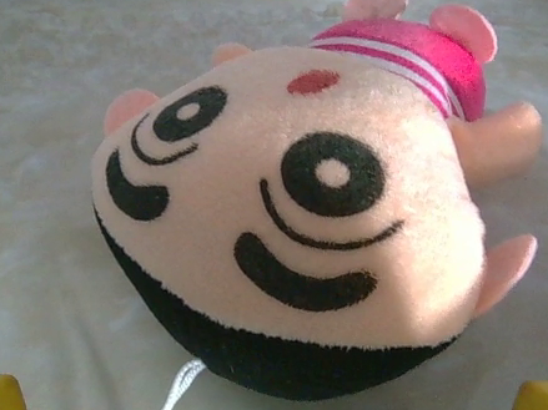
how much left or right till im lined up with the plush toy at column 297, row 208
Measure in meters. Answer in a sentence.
I need to move sideways to line up with the plush toy at column 297, row 208, and the move is 0.006 m right.
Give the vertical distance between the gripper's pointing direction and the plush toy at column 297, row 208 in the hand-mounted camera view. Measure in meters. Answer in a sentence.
The TCP, moving up or down in the tool frame to center on the plush toy at column 297, row 208, needs to go 0.027 m up.
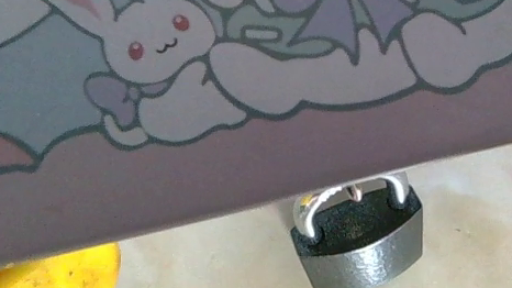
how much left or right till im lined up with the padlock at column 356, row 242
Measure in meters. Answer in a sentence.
I need to move sideways to line up with the padlock at column 356, row 242, and the move is 0.010 m right.
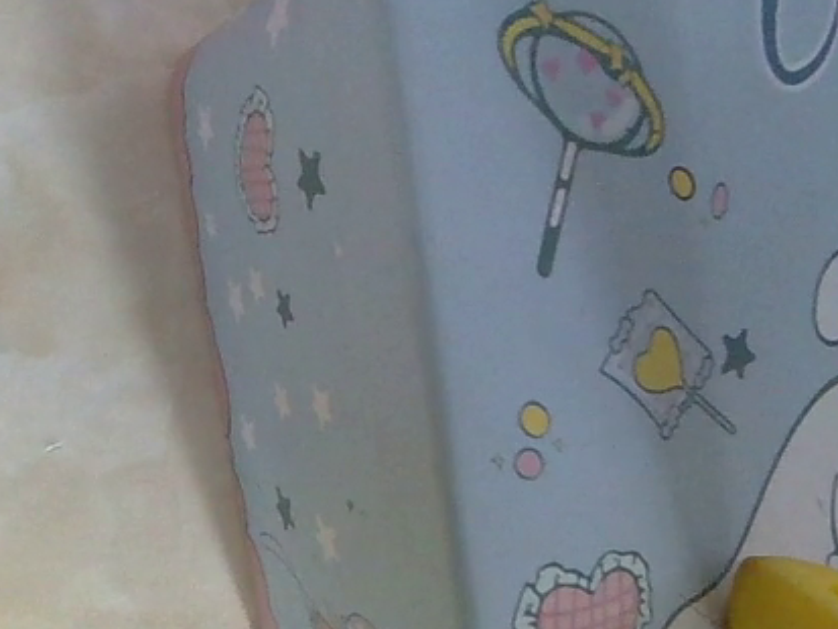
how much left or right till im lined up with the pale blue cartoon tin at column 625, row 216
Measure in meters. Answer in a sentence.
I need to move sideways to line up with the pale blue cartoon tin at column 625, row 216, and the move is 0.027 m right.
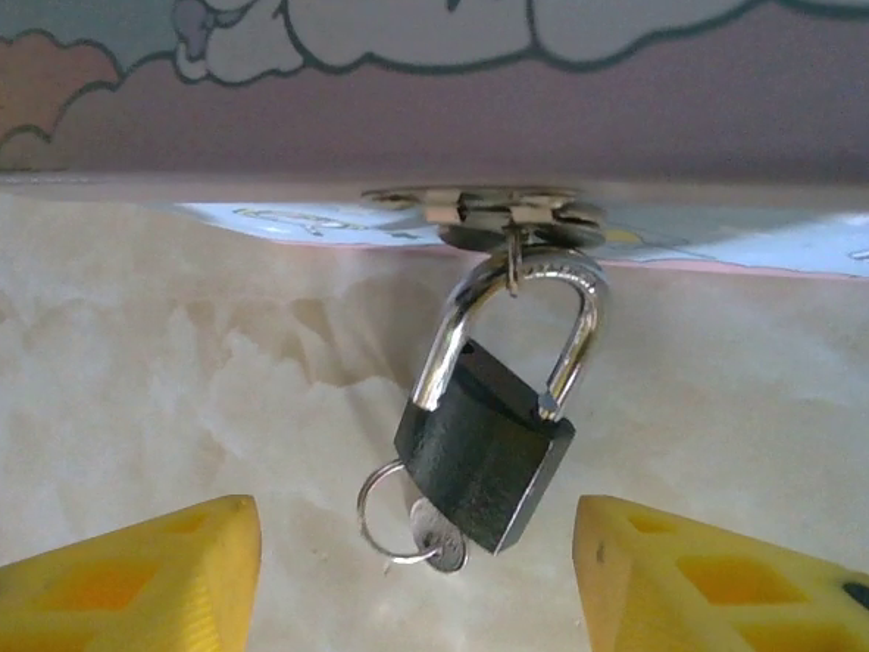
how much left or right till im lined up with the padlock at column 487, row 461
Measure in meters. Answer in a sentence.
I need to move sideways to line up with the padlock at column 487, row 461, and the move is 0.012 m right.
